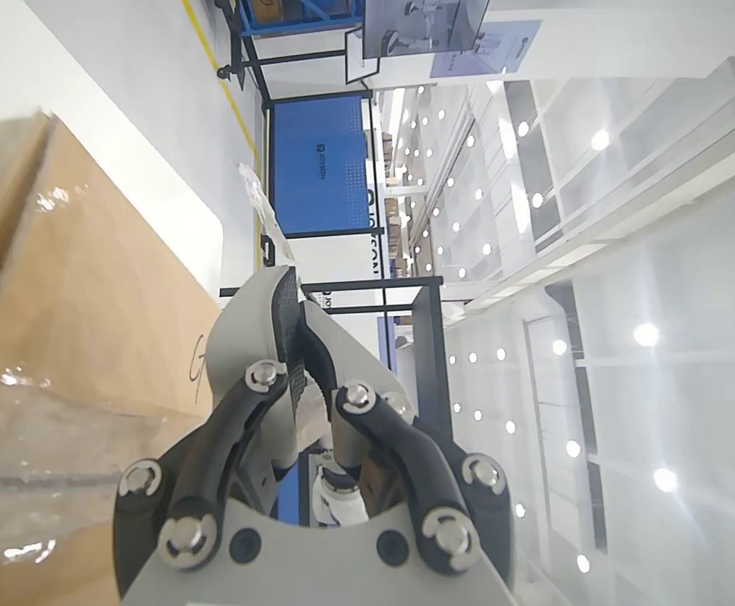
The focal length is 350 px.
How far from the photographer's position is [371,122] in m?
3.506

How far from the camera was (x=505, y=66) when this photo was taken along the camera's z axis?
3.463m

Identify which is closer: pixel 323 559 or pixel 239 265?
pixel 323 559

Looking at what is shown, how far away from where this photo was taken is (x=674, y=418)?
3.476 metres

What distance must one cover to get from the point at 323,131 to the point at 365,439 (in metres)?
3.854

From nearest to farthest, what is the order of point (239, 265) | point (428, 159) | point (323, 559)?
point (323, 559), point (239, 265), point (428, 159)

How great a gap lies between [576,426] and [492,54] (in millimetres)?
4332

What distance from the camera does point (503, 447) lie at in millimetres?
5785

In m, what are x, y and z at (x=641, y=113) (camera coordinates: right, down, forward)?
(2.940, -2.026, 3.871)

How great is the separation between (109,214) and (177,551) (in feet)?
0.423

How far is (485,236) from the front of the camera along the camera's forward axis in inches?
227.32

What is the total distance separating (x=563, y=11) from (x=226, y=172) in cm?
312.4

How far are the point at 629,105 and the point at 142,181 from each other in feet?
17.032

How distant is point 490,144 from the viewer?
5.117 m

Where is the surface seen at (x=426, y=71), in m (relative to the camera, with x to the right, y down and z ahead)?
(0.573, -2.232, 3.357)

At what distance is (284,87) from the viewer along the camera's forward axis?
134.00 inches

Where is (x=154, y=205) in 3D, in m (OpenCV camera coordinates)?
(-0.287, -0.133, 0.432)

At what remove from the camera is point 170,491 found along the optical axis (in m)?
0.068

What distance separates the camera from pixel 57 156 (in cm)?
10.2

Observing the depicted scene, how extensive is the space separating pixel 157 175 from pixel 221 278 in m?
1.916

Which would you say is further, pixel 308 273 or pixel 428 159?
pixel 428 159

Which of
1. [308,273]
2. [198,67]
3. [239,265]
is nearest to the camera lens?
[198,67]

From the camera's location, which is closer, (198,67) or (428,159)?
(198,67)
